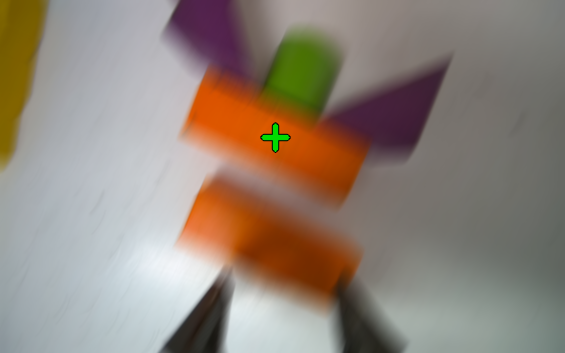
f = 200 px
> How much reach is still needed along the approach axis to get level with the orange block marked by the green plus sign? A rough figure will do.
about 33 millimeters
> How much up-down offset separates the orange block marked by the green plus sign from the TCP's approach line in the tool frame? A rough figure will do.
up 60 millimeters
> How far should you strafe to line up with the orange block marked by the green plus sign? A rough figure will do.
left 3 millimeters
